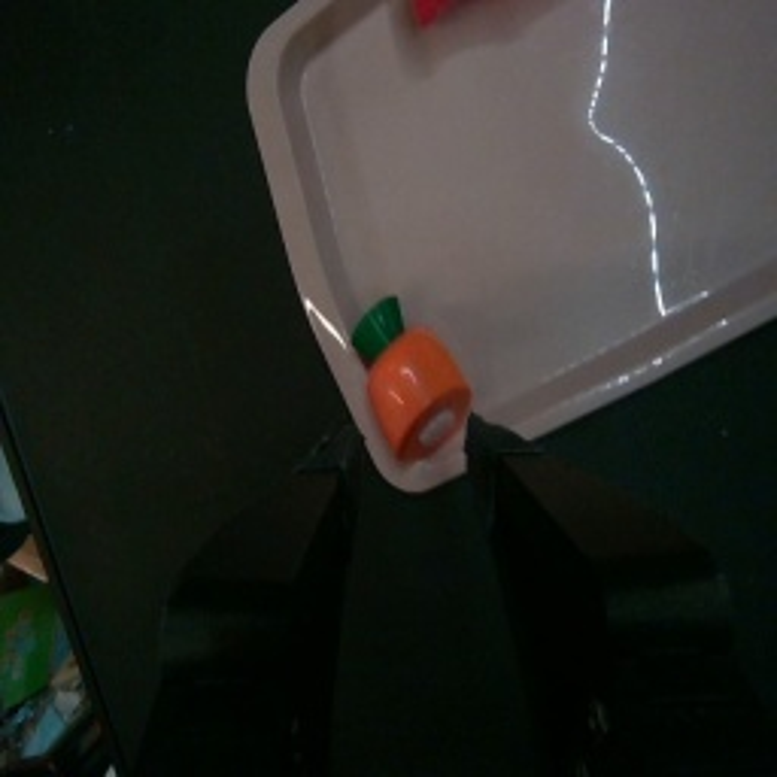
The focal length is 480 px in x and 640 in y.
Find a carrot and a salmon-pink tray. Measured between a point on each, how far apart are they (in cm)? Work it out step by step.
Carrot: at (423, 396), depth ≈ 17.8 cm
Salmon-pink tray: at (514, 213), depth ≈ 19.6 cm
Offset across the image ≈ 6.8 cm
Depth offset = 19.6 − 17.8 = 1.8 cm
Distance = √(offset across the image² + depth offset²) = √(6.8² + 1.8²) = 7.0 cm
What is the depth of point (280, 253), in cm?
21.2
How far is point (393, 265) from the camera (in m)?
0.205
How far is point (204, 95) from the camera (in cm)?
20.8
